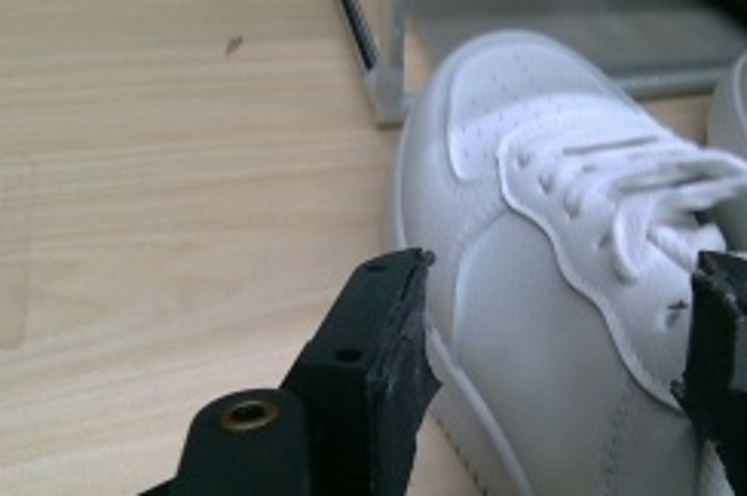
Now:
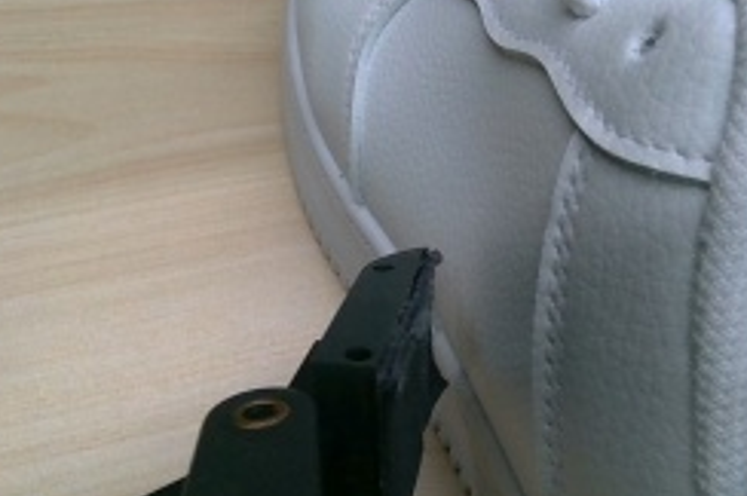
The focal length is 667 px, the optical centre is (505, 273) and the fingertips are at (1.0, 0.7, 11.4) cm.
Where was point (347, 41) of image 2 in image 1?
[449, 244]
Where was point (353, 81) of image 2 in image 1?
[456, 277]
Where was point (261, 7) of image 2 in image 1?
[362, 178]
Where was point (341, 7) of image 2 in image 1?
[443, 215]
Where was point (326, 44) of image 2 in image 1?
[432, 242]
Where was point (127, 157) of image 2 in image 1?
[266, 311]
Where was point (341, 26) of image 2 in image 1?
[444, 230]
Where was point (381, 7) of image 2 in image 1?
[476, 223]
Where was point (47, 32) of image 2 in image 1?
[202, 204]
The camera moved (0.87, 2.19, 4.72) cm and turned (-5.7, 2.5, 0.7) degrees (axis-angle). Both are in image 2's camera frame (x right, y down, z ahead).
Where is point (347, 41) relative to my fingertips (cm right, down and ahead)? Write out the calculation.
Same point in image 1: (449, 244)
Lens distortion: small
Corrected for the turn = (449, 244) rotated by (5.7, -2.5, -0.7) degrees = (418, 178)
Shift in y = 178 - 41 = 137 px
Pixels from centre = 178 - 273 = -95 px
Depth = (focal length * move down - pixels from centre * move ahead) / shift = (667 * 2.19 - (-95) * 4.72) / 137 = (1460.73 - (-448.4)) / 137 = 1909.13 / 137 = 13.9 cm
Right of the camera = (x - centre x) * depth / focal length = (347 - 505) * 13.9 / 667 = -3.3 cm
Down from the camera = (y - centre y) * depth / focal length = (41 - 273) * 13.9 / 667 = -4.8 cm
From the fingertips = (right, down, depth) - fingertips = (-3.3, -4.8, 13.9) - (1.0, 0.7, 11.4) = (-4.3, -5.5, 2.5) cm
Between the fingers? no
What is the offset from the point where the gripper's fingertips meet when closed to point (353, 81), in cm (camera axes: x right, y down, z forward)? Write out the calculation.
Same point in image 1: (456, 277)
Lens distortion: small
Corrected for the turn = (456, 277) rotated by (5.7, -2.5, -0.7) degrees = (426, 211)
Shift in y = 211 - 81 = 130 px
Pixels from centre = 211 - 273 = -62 px
Depth = (focal length * move down - pixels from centre * move ahead) / shift = (667 * 2.19 - (-62) * 4.72) / 130 = (1460.73 - (-292.64)) / 130 = 1753.37 / 130 = 13.5 cm
Right of the camera = (x - centre x) * depth / focal length = (353 - 505) * 13.5 / 667 = -3.1 cm
Down from the camera = (y - centre y) * depth / focal length = (81 - 273) * 13.5 / 667 = -3.9 cm
From the fingertips = (right, down, depth) - fingertips = (-3.1, -3.9, 13.5) - (1.0, 0.7, 11.4) = (-4.1, -4.6, 2.1) cm
Between the fingers? no
